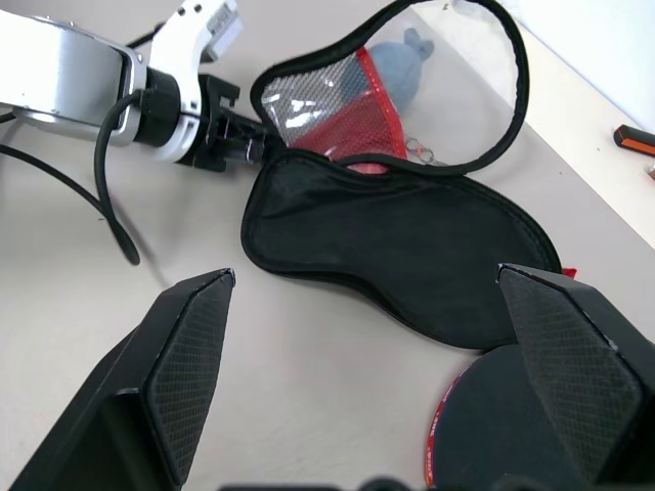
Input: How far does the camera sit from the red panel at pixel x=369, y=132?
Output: 348 millimeters
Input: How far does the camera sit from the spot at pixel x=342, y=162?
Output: 339 millimeters
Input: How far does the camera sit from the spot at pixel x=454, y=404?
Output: 265 millimeters
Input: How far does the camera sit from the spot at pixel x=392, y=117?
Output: 348 millimeters
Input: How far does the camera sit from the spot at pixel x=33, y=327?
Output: 236 millimeters
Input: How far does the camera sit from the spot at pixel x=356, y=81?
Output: 344 millimeters
